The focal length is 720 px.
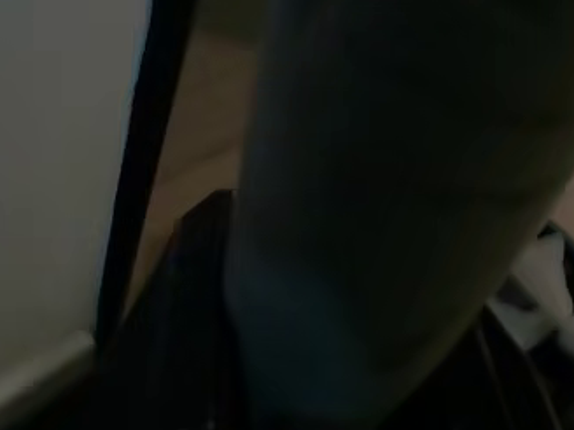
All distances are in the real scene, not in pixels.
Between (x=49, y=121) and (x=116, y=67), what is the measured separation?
2.15 inches

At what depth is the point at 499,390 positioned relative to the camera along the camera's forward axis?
6.8 centimetres

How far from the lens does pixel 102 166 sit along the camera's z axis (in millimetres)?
531

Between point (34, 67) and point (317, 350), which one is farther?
point (34, 67)

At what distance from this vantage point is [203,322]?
66 millimetres

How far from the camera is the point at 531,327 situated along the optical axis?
60.8 cm

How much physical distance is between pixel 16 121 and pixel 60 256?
0.19 m

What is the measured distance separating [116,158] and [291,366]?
0.49 m

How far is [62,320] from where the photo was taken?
68.6 centimetres

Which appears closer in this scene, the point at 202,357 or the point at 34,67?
the point at 202,357

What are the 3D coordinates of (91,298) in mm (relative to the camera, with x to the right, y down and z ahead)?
(-188, 79, 695)

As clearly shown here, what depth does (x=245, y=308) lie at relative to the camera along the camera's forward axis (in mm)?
66

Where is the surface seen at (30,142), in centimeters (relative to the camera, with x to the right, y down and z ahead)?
(-16.3, -4.6, 44.7)

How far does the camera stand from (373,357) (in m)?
0.07

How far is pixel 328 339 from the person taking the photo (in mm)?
65

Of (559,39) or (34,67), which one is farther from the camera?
(34,67)

